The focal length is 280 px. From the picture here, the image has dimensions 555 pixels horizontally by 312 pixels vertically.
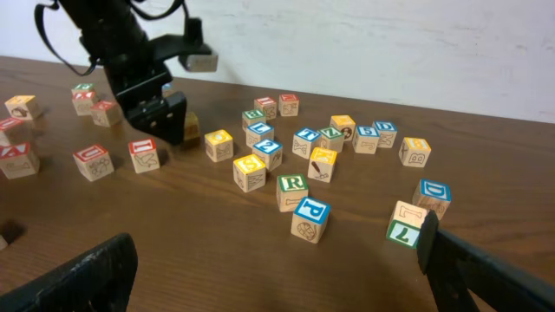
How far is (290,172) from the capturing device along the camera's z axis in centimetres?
37.9

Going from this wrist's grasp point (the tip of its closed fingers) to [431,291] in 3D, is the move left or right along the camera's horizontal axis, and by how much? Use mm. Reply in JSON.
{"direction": "right", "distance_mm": 49}

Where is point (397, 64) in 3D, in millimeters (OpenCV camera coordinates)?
(237, -174, 539)

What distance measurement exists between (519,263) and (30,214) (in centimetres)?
50.7

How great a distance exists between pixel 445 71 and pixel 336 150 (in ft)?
0.995

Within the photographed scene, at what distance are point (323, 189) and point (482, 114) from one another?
1.411ft

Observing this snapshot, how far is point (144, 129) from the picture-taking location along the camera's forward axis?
0.318 m

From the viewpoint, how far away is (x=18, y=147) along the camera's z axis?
13.41 inches

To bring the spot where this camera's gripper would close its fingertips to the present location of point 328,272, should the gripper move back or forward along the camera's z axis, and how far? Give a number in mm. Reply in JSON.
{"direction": "forward", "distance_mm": 165}

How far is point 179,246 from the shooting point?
0.900 feet

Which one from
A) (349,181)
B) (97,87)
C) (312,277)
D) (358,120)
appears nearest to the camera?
(312,277)

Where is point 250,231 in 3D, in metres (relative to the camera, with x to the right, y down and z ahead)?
(-0.025, 0.081, 0.293)

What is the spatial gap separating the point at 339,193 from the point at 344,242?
7.4cm

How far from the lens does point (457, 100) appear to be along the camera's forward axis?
55.6cm

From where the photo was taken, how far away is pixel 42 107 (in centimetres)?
49.1

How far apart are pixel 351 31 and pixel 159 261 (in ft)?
1.610

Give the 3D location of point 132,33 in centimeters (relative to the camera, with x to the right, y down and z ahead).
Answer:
(-14.6, -12.5, 28.7)

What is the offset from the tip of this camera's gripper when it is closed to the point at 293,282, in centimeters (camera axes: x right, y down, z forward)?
(1.7, 7.9, 15.4)

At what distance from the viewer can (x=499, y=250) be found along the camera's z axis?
0.290 m

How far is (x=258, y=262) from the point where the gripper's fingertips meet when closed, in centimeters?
18.2

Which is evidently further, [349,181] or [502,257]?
[349,181]

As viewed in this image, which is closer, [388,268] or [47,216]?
[388,268]

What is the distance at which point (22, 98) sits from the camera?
450mm

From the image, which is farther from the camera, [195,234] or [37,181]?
[37,181]

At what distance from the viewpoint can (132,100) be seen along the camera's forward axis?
30.6 centimetres

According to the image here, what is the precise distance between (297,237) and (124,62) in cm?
25.7

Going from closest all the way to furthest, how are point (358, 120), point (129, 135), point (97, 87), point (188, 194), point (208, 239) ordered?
point (208, 239)
point (188, 194)
point (129, 135)
point (358, 120)
point (97, 87)
